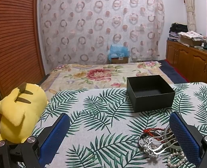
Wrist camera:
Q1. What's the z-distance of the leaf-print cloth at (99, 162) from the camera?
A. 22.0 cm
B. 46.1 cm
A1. A. 22.0 cm

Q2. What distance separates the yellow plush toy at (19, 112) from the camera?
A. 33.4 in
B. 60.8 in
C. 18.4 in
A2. C. 18.4 in

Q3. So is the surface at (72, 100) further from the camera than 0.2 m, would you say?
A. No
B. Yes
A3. B. Yes

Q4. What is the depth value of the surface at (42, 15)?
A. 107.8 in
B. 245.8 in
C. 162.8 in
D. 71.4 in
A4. D. 71.4 in

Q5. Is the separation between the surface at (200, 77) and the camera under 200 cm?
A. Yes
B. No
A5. A. Yes

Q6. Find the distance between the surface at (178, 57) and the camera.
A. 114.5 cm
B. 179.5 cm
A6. B. 179.5 cm

